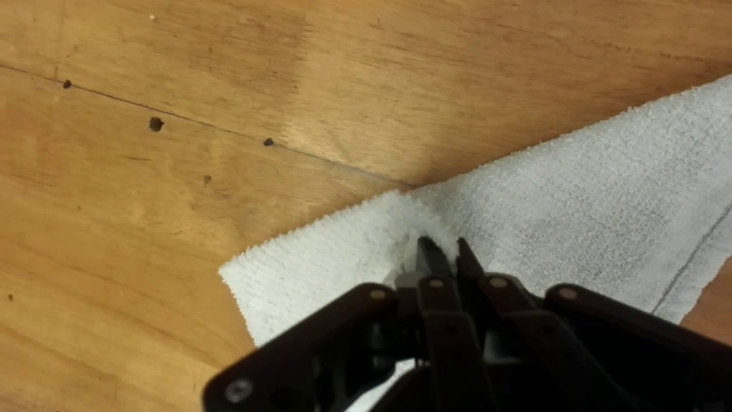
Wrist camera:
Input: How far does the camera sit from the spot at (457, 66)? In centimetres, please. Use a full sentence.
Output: The spot at (457, 66) has a depth from the camera of 22.4 cm.
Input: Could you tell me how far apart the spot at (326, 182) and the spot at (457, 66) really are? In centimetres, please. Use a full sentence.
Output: Measured point to point, the spot at (326, 182) and the spot at (457, 66) are 9.7 cm apart.
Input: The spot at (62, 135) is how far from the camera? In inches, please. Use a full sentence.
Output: The distance from the camera to the spot at (62, 135) is 11.1 in.
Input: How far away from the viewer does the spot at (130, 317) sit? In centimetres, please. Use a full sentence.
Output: Along the camera's viewing axis, the spot at (130, 317) is 28.7 cm out.
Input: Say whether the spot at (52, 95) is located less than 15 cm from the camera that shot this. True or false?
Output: false
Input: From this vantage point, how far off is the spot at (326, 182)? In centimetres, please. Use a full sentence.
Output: The distance from the camera to the spot at (326, 182) is 24.7 cm.
